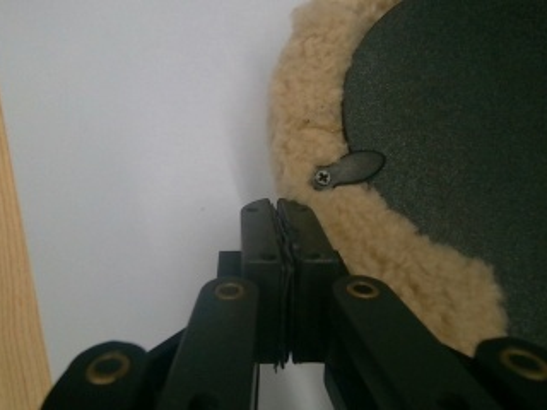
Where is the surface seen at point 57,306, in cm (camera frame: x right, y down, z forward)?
(-7.2, 3.4, 11.7)

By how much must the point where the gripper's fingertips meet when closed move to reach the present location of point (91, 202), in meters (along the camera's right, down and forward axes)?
(-0.063, -0.007, 0.013)

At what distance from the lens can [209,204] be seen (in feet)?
0.42

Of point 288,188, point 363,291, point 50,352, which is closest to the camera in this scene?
point 363,291

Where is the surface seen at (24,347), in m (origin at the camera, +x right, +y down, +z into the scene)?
(-0.092, 0.053, 0.130)

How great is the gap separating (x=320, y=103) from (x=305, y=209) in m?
0.03

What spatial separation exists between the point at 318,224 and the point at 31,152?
0.369ft

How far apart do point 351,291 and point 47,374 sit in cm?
12.1

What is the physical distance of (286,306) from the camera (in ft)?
0.25

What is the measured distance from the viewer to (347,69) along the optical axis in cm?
10.9

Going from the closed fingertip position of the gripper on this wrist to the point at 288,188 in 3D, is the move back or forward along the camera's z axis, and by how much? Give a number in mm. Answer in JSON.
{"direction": "back", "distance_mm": 22}

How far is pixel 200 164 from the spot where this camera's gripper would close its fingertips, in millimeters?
37

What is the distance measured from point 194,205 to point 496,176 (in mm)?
89

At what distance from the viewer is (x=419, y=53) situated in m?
0.11

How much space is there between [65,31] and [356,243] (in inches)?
5.60

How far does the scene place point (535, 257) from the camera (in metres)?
0.10

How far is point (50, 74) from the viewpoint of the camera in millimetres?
138

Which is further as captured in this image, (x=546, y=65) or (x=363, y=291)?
(x=546, y=65)

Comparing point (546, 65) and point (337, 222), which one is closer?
point (337, 222)

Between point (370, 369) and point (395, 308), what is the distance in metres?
0.01

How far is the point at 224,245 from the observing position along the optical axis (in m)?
0.12

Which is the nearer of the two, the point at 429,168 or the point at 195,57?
the point at 429,168

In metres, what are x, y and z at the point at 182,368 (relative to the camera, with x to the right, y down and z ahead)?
(-0.013, 0.023, 0.050)

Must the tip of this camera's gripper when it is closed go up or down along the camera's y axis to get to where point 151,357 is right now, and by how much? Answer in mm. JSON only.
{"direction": "down", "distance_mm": 18}

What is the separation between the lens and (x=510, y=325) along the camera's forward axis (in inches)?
3.11

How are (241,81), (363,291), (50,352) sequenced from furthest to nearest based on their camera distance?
(241,81), (50,352), (363,291)

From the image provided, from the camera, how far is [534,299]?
0.304ft
